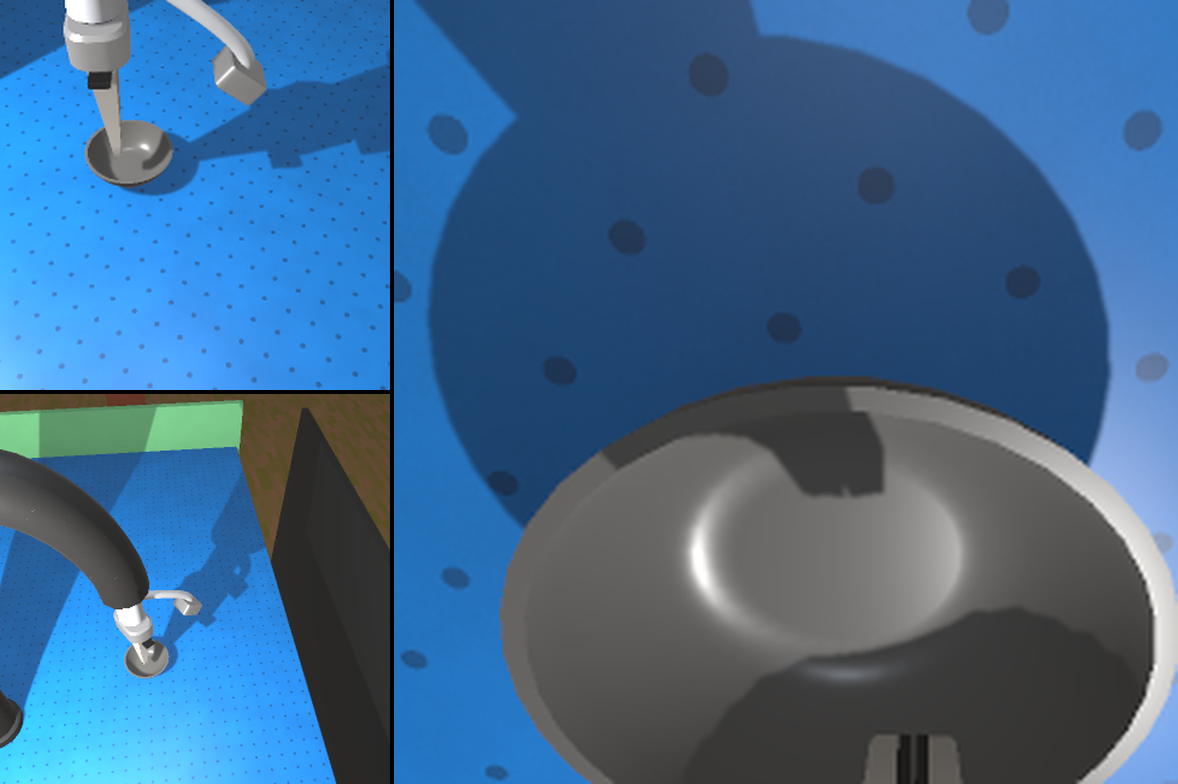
how far is it the surface at (493, 79) to the bowl at (835, 613) 0.086 meters.
How long would a straight line from the surface at (1116, 293) to the surface at (416, 684) be? 0.134 meters.
How far away does the bowl at (835, 613) sit from the point where this was shot? 0.145 meters.
Depth estimate for the surface at (877, 641), please. 0.147 meters.
